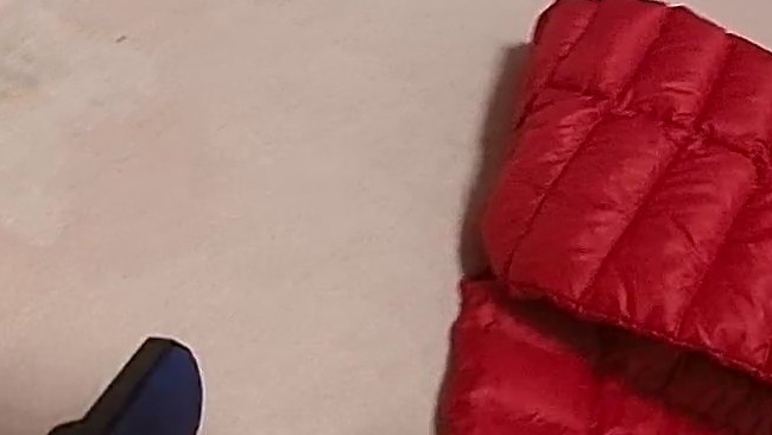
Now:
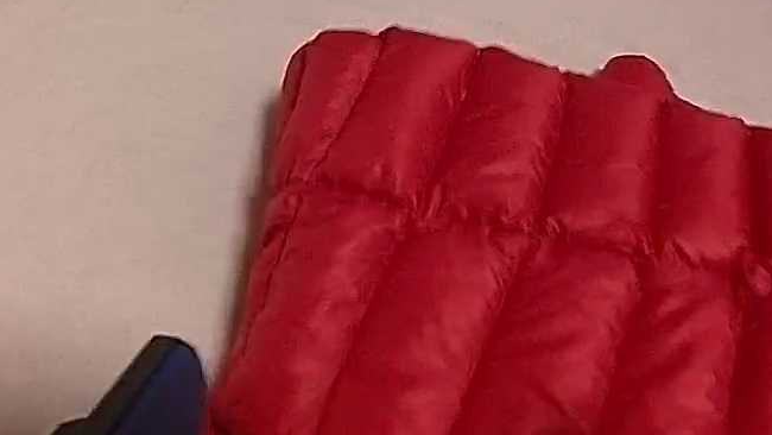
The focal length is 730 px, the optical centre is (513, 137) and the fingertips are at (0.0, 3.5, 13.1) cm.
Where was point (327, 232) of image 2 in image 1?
[552, 112]
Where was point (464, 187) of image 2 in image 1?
[649, 92]
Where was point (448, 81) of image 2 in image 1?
[646, 27]
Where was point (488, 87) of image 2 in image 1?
[675, 32]
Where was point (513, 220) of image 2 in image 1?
[680, 118]
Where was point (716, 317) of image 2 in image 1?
out of view
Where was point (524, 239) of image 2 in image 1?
[685, 132]
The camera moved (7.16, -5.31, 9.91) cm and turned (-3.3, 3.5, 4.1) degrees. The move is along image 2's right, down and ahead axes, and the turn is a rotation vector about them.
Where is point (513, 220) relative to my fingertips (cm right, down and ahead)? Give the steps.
Same point in image 1: (680, 118)
Lens distortion: small
With the camera's turn undone = (680, 118) rotated by (3.3, -3.5, -4.1) degrees = (631, 66)
Disparity in y = 66 - 220 = -154 px
Pixels from centre = 66 - 137 = -71 px
Depth = (focal length × move down - pixels from centre × move ahead) / disparity = (730 × (-5.31) - (-71) × 9.91) / (-154) = (-3876.3 - (-703.61)) / (-154) = -3172.69 / (-154) = 20.6 cm
Right of the camera = (x - centre x) × depth / focal length = (513 - 513) × 20.6 / 730 = 0.0 cm
Down from the camera = (y - centre y) × depth / focal length = (220 - 137) × 20.6 / 730 = 2.3 cm
From the fingertips = (right, down, depth) - fingertips = (0.0, 2.3, 20.6) - (0.0, 3.5, 13.1) = (0.0, -1.2, 7.5) cm
Between the fingers? no
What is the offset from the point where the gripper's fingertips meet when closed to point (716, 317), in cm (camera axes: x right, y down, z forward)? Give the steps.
Same point in image 1: out of view, so can't triangulate
Depth ≈ 20.6 cm
Right of the camera ≈ 6.0 cm
Down from the camera ≈ 5.4 cm
From the fingertips = (right, down, depth) - fingertips = (6.0, 5.4, 20.6) - (0.0, 3.5, 13.1) = (6.0, 1.9, 7.5) cm
Between the fingers? no
